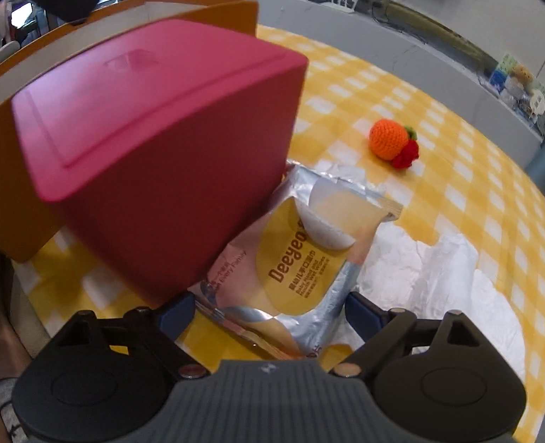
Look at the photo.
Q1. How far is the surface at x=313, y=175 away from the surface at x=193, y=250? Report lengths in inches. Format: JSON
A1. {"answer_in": 3.1}

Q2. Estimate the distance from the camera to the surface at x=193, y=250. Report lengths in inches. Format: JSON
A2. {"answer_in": 4.7}

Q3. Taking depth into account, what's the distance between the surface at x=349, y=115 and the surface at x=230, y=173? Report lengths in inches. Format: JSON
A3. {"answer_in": 8.5}

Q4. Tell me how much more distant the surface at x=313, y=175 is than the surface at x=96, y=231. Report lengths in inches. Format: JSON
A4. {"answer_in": 3.3}

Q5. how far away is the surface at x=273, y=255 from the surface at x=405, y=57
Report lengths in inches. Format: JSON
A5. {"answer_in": 61.2}

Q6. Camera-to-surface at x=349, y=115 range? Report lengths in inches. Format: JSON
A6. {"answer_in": 10.6}

